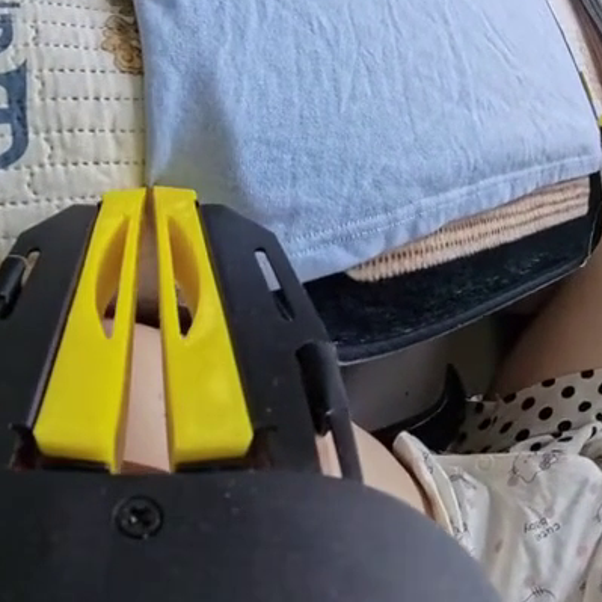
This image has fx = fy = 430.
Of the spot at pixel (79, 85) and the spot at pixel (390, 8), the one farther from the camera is the spot at pixel (390, 8).
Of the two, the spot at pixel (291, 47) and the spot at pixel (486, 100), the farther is the spot at pixel (486, 100).
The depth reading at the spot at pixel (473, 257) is thirty-four centimetres.
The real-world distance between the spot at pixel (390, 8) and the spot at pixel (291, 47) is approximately twelve centimetres.
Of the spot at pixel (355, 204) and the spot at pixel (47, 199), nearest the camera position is the spot at pixel (47, 199).
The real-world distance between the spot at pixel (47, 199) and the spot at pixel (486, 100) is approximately thirty-five centimetres.
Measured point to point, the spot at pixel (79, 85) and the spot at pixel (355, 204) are sixteen centimetres apart.
